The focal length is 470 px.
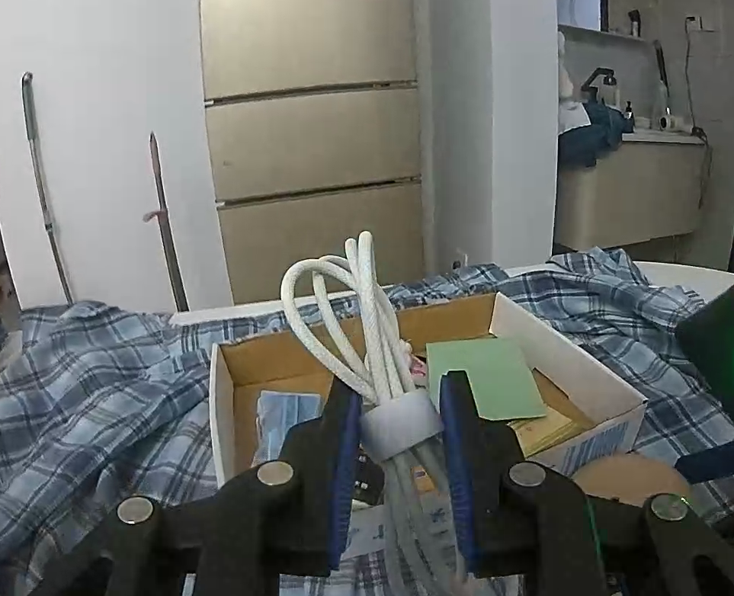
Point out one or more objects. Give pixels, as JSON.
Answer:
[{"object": "white cable", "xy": [378, 359]}]

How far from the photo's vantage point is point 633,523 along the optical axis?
65 millimetres

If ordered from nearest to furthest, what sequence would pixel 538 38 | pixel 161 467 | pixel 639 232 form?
1. pixel 161 467
2. pixel 538 38
3. pixel 639 232

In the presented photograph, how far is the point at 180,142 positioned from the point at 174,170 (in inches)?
3.85

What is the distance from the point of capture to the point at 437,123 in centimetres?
159.8

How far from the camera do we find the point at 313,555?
0.067 metres

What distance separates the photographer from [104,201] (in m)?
1.433

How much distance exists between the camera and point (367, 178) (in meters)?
1.140

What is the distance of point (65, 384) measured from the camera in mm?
316

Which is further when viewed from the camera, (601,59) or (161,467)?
(601,59)

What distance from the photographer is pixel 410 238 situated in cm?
122.9

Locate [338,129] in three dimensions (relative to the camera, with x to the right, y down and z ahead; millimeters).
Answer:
(-73, -402, 1072)

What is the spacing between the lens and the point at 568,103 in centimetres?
129.8

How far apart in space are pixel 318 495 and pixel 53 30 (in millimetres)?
1779

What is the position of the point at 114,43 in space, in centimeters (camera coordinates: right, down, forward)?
(-86.5, -82.5, 123.1)

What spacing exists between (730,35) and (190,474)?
7.491 feet

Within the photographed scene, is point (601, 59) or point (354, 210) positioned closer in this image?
point (354, 210)

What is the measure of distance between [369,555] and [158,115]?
5.057ft
